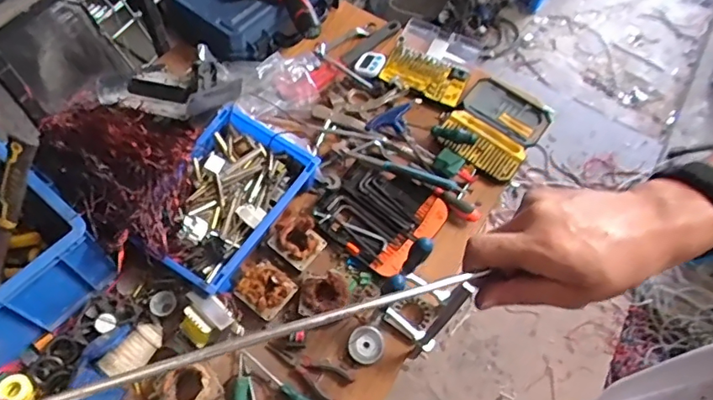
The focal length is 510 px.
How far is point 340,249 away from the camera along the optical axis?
0.962 metres

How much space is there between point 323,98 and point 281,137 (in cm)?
18.6

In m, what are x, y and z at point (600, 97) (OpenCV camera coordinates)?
(1.202, -0.503, 2.494)

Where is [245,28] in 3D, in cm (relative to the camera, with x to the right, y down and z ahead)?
(-24.9, -38.6, 114.3)

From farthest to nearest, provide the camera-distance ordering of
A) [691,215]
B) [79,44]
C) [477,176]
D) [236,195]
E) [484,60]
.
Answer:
[484,60] > [79,44] > [477,176] > [236,195] > [691,215]

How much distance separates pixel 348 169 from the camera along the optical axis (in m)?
1.072

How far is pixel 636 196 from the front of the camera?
33.1 centimetres

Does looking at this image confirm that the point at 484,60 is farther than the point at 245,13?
Yes

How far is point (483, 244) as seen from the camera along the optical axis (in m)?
0.303

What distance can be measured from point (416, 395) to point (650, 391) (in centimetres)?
123.5

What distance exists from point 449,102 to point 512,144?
177 millimetres

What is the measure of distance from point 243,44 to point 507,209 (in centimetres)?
136.8

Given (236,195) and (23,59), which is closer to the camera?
(236,195)

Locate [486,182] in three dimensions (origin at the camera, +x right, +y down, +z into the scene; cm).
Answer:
(28.0, -3.7, 109.1)

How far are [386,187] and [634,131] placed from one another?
6.561ft

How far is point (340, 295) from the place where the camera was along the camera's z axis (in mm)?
891

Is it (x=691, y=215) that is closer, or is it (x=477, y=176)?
(x=691, y=215)

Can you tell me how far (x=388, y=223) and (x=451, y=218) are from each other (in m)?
0.129

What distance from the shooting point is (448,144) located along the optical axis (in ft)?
3.592

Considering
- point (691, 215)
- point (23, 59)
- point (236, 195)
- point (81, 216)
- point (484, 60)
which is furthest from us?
point (484, 60)

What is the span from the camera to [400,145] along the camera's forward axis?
3.602 feet

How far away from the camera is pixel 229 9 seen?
114.9 cm

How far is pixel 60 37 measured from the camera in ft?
4.489
